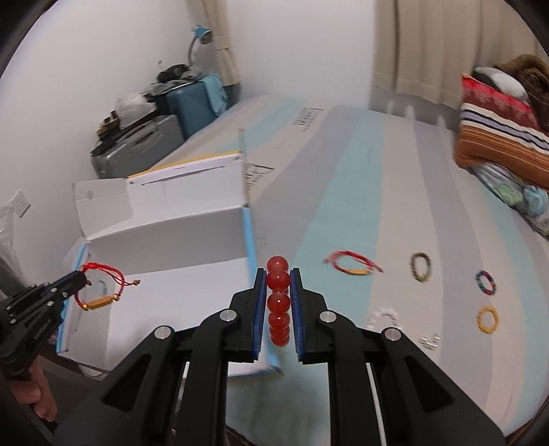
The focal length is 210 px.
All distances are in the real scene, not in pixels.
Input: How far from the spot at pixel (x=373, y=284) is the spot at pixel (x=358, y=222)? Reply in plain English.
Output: Measured point to point, the spot at pixel (x=358, y=222) and the spot at pixel (x=373, y=284) are 6 in apart.
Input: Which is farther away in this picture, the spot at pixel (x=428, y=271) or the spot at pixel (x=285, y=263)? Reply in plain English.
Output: Comparing the spot at pixel (x=428, y=271) with the spot at pixel (x=285, y=263), the object at greater depth is the spot at pixel (x=428, y=271).
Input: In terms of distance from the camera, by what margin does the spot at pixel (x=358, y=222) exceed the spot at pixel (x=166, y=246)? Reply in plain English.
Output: The depth gap between the spot at pixel (x=166, y=246) and the farther spot at pixel (x=358, y=222) is 4 in.
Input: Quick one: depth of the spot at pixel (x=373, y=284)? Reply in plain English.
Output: In camera coordinates, the spot at pixel (x=373, y=284) has a depth of 13 in.
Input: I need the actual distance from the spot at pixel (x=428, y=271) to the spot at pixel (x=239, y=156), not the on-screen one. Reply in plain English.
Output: Straight-line distance, the spot at pixel (x=428, y=271) to the spot at pixel (x=239, y=156): 20 in.
